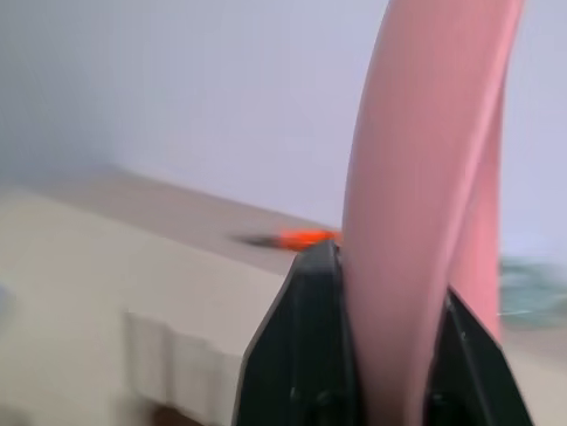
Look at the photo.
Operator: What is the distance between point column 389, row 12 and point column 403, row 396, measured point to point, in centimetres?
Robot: About 5.5 centimetres
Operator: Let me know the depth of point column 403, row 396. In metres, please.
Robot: About 0.059 metres
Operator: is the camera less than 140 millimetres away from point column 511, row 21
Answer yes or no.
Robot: Yes
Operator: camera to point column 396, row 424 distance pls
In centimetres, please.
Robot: About 6.0 centimetres
